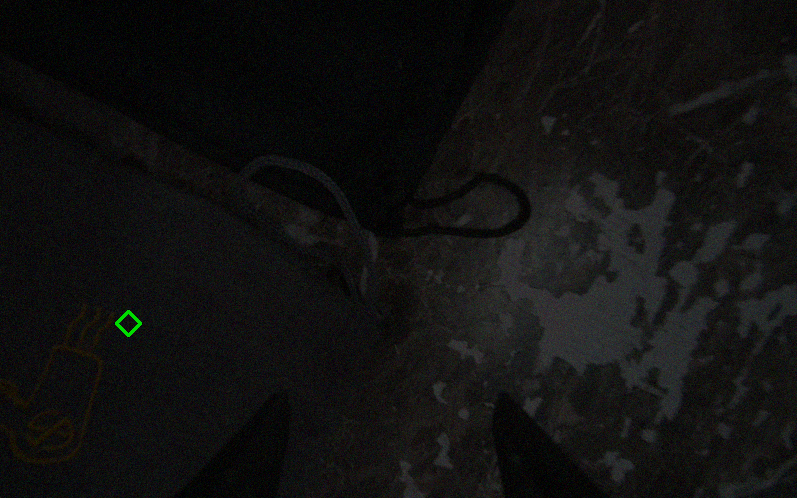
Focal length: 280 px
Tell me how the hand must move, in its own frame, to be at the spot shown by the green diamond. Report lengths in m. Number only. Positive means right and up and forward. -0.108, +0.010, +0.028
